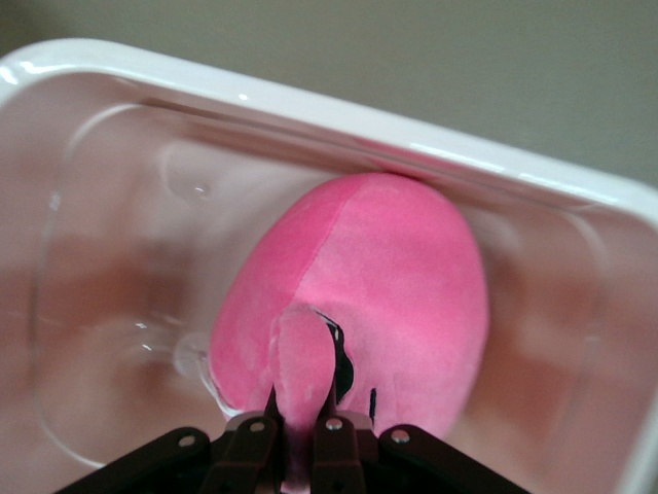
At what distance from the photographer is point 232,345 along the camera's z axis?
0.17 meters

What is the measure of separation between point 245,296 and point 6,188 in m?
0.11

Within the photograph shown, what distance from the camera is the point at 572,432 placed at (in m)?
0.23

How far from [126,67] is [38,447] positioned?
20.6 cm

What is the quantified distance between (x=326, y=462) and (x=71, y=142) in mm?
189

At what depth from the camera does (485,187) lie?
21.1 cm

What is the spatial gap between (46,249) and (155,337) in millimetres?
125

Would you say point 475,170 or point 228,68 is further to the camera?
point 228,68

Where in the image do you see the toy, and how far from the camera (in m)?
[380, 279], 0.180 m

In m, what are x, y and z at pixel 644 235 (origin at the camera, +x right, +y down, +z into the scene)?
(0.139, -0.006, 0.175)

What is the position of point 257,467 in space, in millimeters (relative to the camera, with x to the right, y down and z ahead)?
(-17, 51, 93)

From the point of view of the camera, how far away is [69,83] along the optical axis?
15.3 centimetres

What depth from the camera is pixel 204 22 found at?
27.9 centimetres

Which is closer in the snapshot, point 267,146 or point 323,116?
point 323,116

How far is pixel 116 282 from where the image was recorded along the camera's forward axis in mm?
283

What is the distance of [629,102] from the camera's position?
0.982 feet

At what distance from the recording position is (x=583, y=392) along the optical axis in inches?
8.87
